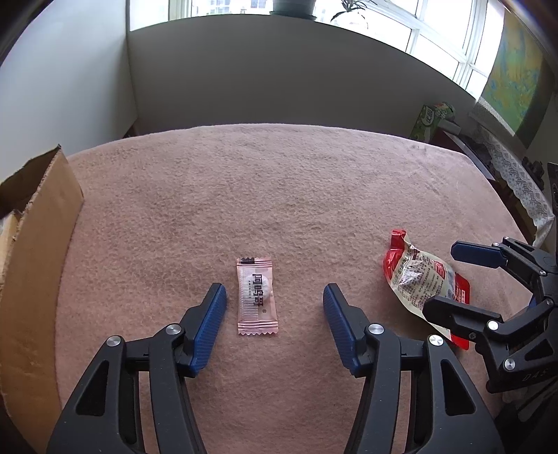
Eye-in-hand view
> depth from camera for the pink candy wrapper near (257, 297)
123 millimeters
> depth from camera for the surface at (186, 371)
61 millimeters
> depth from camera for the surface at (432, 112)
613 millimeters
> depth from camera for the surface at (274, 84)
565 millimeters
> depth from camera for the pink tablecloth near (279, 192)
178 millimeters
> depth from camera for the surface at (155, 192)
164 millimeters
